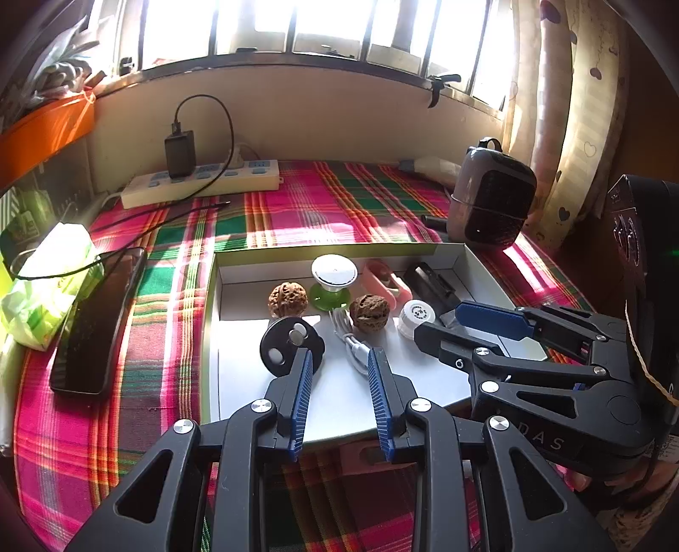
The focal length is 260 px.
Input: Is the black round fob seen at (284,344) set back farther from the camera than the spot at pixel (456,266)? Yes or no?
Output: No.
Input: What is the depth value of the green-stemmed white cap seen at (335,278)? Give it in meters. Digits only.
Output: 0.187
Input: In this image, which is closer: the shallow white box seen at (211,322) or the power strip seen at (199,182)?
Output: shallow white box
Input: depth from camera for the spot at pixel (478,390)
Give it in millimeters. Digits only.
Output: 83
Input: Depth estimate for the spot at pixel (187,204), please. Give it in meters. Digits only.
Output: 0.304
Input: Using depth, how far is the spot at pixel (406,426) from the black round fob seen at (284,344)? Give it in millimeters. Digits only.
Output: 98
